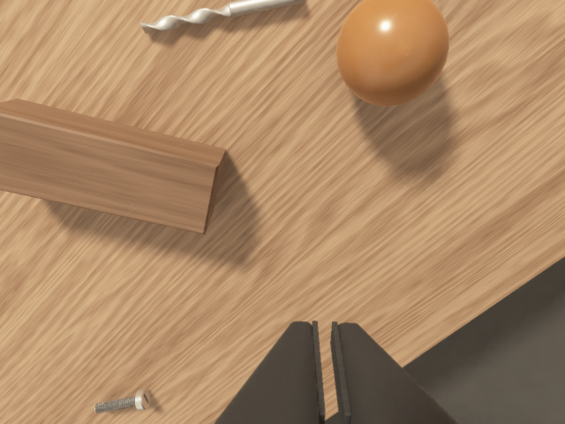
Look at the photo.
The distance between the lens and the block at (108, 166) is 16.1 centimeters.
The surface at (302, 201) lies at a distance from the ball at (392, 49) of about 8.4 centimeters.
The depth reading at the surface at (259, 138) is 18.3 centimeters.
